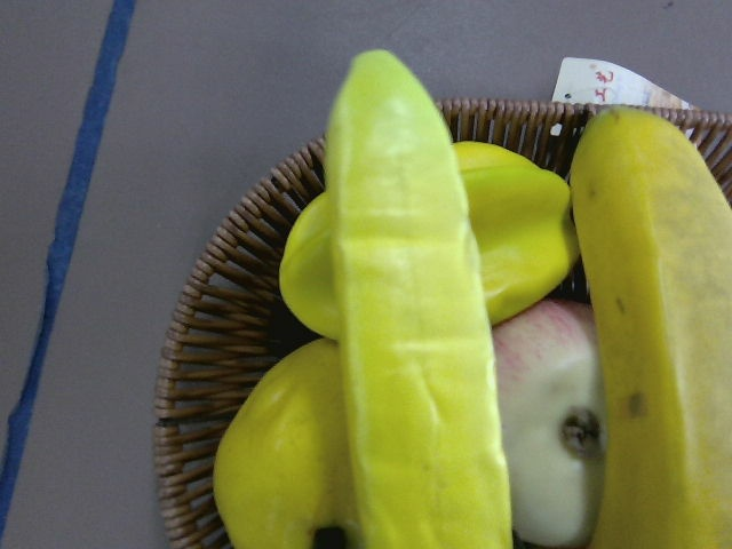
So how much further back is pixel (93, 498) than pixel (487, 428), then?
Answer:
In this image, pixel (93, 498) is behind pixel (487, 428) by roughly 99 mm.
Please determine how far apart pixel (80, 94) and pixel (553, 289) are.
Answer:
Measured point to point, pixel (80, 94) and pixel (553, 289) are 209 mm apart.
Quick one: pixel (553, 289) or pixel (80, 94), which is farther out from the camera?
Answer:
Between pixel (80, 94) and pixel (553, 289), the more distant from the lens is pixel (80, 94).
How do pixel (472, 187) and pixel (49, 148) compare, which is closer to the camera?
Answer:
Of pixel (49, 148) and pixel (472, 187), the one nearer the lens is pixel (472, 187).
How far away does pixel (605, 268) sit from the point where this was shot?
Answer:
The camera depth at pixel (605, 268) is 149 mm.
Pixel (49, 148) to pixel (472, 187), how far?
Answer:
The estimated distance from pixel (472, 187) to pixel (49, 148) is 181 mm.
